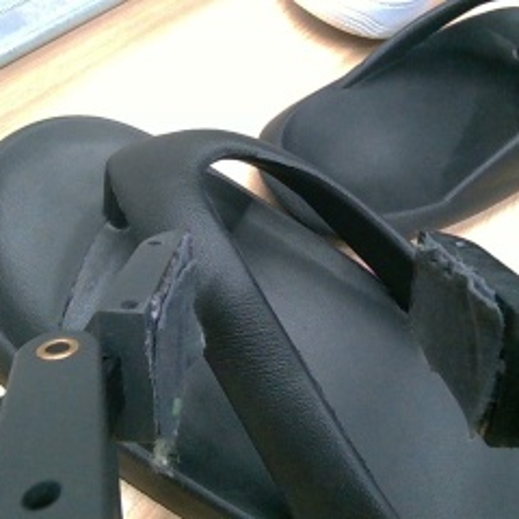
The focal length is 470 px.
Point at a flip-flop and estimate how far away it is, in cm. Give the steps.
Position in the image: (468, 104)
Opposite edges: (394, 36), (502, 198)
Size in pixels = √((502 - 394)² + (198 - 36)²) = 195 px
Actual size ≈ 10.7 cm
Distance from the camera = focal length × actual size / size in pixels = 470 × 10.7 / 195 = 25.8 cm
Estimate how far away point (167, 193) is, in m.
0.14
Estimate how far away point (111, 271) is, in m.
0.17
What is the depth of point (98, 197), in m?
0.18
